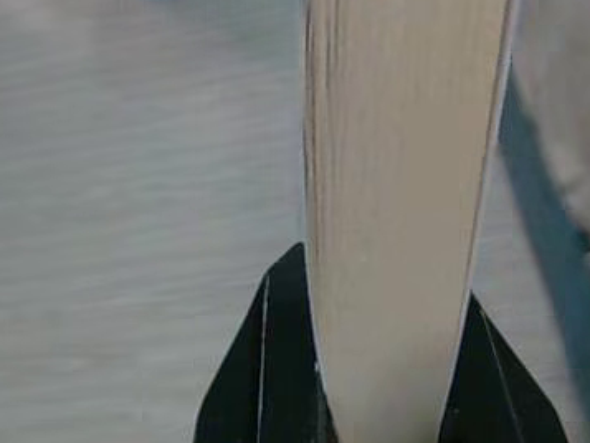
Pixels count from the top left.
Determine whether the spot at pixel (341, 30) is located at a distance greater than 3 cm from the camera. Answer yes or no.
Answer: yes
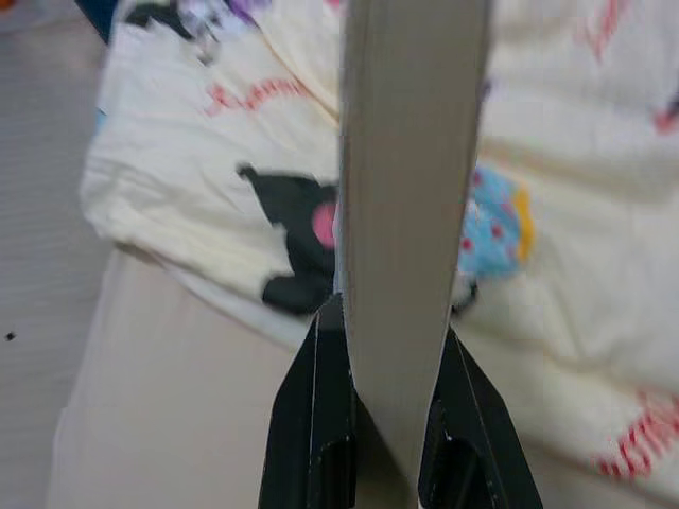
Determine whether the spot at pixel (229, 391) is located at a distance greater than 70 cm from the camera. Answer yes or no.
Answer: no
